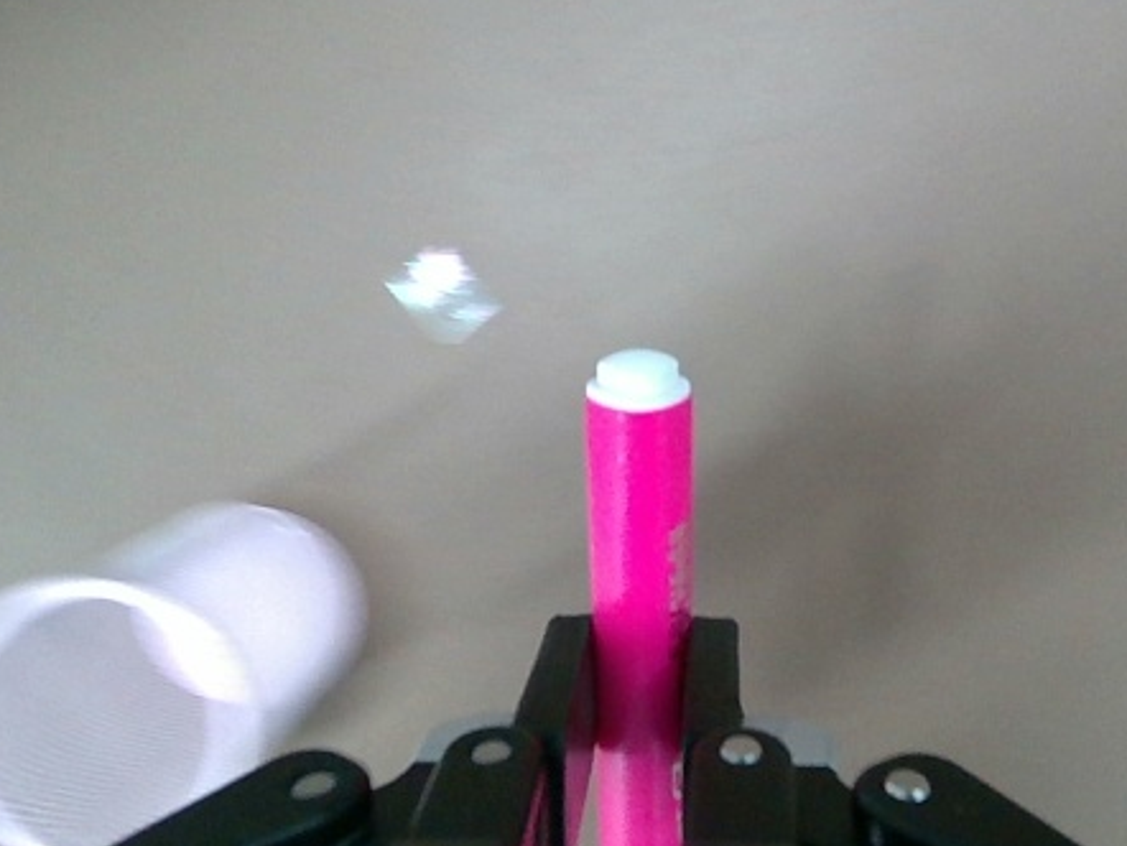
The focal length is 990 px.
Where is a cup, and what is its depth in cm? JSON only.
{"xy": [95, 699], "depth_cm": 34.6}
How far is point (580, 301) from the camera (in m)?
0.372
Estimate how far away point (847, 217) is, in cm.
36.9
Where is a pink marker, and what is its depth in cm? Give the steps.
Location: (638, 401)
Endpoints: (595, 626), (687, 626)
Apparent span = 687 - 595 = 92 px
Real span ≈ 1.3 cm
Distance = focal length * real span / apparent span = 990 * 1.3 / 92 = 14.0 cm
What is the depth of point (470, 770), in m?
0.114
